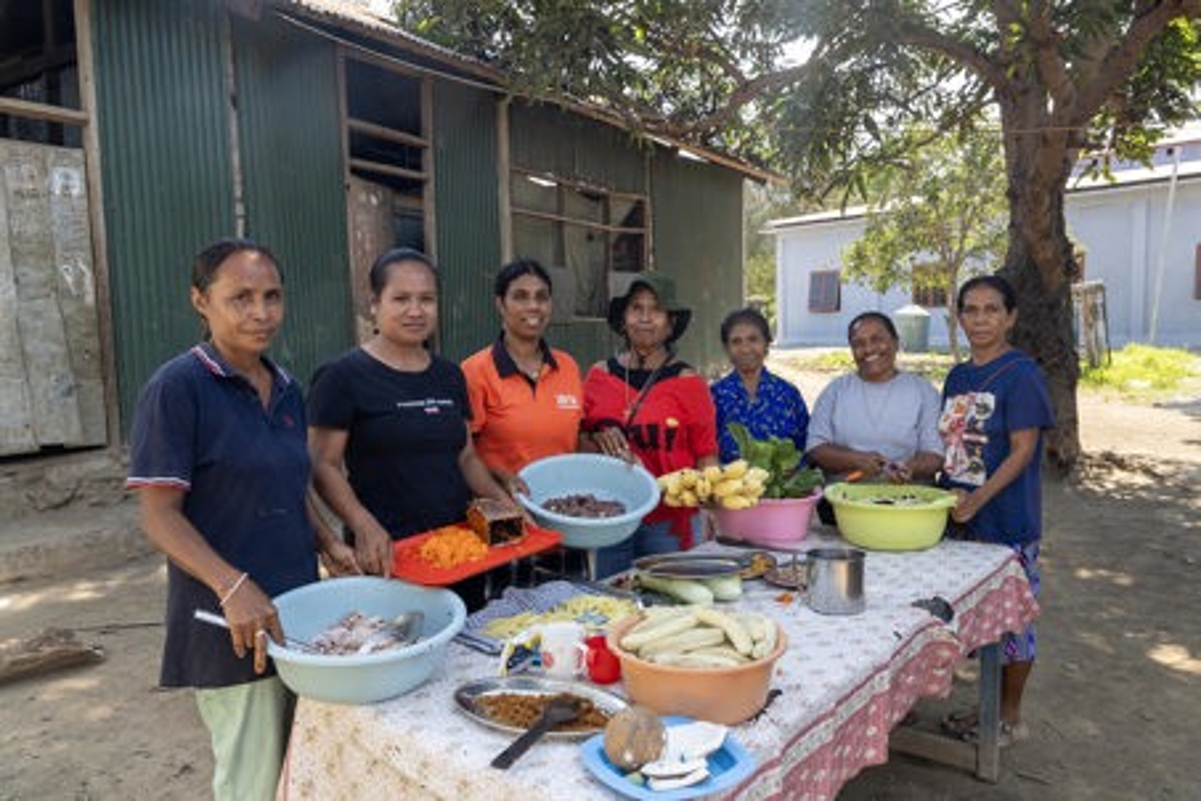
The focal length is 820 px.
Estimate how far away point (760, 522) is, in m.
2.86
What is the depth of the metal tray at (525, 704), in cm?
166.3
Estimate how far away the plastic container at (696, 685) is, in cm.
152.8
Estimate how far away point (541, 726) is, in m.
1.51
